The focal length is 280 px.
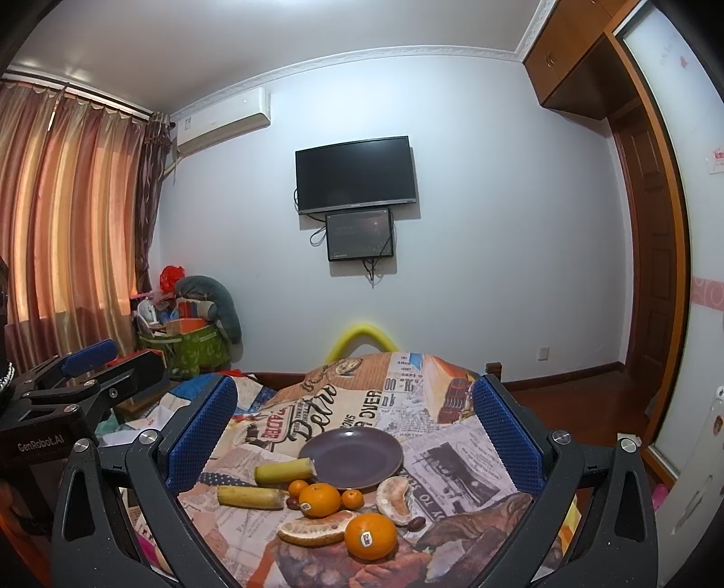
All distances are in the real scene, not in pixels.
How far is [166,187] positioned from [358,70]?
72.10 inches

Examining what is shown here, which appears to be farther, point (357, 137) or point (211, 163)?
point (211, 163)

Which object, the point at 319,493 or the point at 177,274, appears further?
the point at 177,274

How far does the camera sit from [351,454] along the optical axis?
483 mm

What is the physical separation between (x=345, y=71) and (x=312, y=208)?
3.652 ft

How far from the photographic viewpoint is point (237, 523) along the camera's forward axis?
0.283 m

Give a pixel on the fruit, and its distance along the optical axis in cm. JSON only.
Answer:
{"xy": [369, 535], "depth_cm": 24.0}

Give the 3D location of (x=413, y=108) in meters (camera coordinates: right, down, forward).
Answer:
(0.388, -1.265, 1.505)

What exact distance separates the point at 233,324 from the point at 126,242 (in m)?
1.104

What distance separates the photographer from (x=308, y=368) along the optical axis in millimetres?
1866

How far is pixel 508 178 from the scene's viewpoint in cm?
147.8

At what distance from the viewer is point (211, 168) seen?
1800 mm

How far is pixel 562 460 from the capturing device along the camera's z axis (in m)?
0.052

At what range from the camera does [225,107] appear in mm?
1562

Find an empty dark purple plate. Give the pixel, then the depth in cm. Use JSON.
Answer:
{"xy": [351, 458], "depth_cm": 47.0}

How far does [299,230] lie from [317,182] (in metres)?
0.336

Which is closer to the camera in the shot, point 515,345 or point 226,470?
point 226,470

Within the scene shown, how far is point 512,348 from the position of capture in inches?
64.43

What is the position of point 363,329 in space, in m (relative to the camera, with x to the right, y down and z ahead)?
(0.057, 0.184, 1.733)
